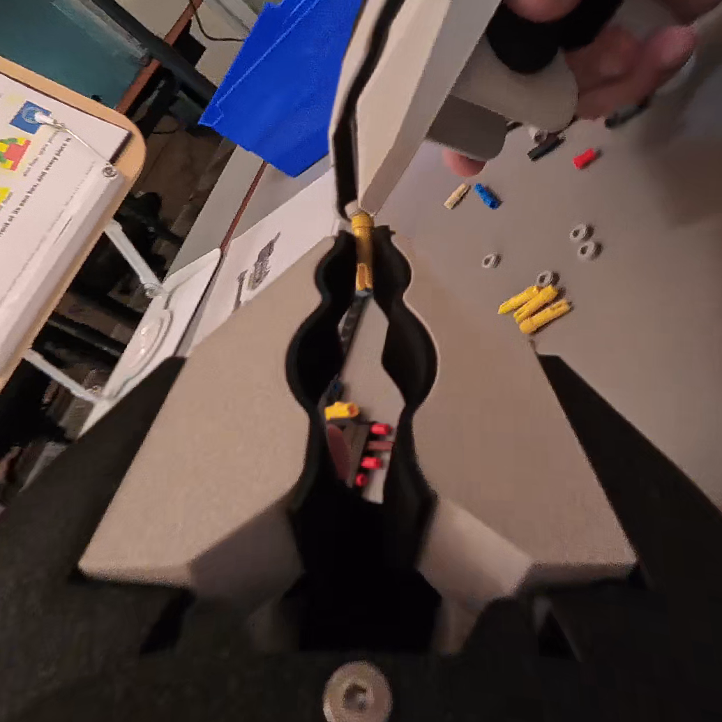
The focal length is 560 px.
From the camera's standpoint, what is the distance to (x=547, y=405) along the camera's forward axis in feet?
0.29

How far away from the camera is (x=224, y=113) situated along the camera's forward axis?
0.48 m

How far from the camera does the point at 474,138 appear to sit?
177 mm

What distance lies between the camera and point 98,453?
80 millimetres

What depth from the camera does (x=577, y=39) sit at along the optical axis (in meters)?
0.15

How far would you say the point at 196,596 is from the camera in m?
0.07

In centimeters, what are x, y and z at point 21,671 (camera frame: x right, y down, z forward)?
(-3.3, 3.0, 5.9)

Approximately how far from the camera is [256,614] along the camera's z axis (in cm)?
7.4

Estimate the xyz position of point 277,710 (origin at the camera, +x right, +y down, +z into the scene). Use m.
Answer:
(-0.007, 0.030, 0.052)

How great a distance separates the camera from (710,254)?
18.4 cm

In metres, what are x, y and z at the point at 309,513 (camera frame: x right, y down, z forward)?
(-0.007, 0.019, 0.075)

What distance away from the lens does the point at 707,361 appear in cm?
17.0
